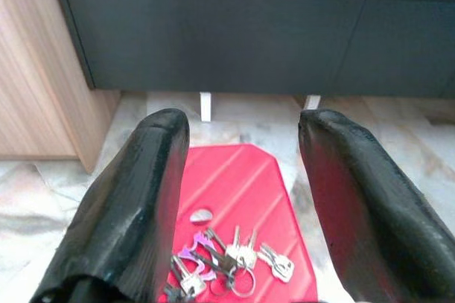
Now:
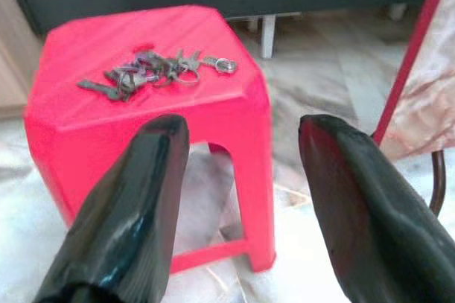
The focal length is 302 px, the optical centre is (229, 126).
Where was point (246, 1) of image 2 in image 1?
[296, 81]
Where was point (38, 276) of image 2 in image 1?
out of view
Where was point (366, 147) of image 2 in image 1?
on the gripper
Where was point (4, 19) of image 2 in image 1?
[65, 83]
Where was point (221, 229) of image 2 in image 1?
out of view
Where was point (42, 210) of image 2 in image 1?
hidden
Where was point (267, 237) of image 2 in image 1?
out of view
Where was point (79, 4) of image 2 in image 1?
[134, 68]
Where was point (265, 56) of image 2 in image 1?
hidden
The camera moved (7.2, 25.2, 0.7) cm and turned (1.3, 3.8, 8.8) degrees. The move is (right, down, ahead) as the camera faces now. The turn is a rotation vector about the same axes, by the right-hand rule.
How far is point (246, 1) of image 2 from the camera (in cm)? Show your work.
Same point in image 1: (296, 81)
Lens distortion: small
Corrected for the turn = (296, 81) rotated by (-1.3, -3.8, -8.8) degrees = (268, 80)
Parallax in y = 80 − 1 = 79 px
Pixels from centre = 80 − 126 = -46 px
Depth = (focal length × move down − pixels from centre × move ahead) / parallax = (302 × 25.2 − (-46) × 0.7) / 79 = (7610.4 − (-32.2)) / 79 = 7642.6 / 79 = 96.7 cm
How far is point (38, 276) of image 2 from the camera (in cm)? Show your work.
Same point in image 1: out of view, so can't triangulate
Depth ≈ 61.3 cm
